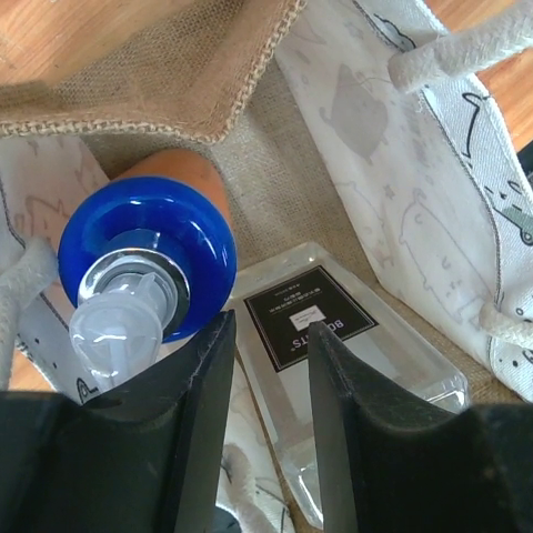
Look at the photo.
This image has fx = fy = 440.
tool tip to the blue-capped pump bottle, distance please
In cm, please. 4.7
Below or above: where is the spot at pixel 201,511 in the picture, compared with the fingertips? below
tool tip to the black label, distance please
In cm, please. 8.4
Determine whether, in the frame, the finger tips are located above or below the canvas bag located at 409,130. below
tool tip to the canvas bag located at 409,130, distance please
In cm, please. 9.6
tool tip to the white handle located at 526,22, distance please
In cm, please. 10.7
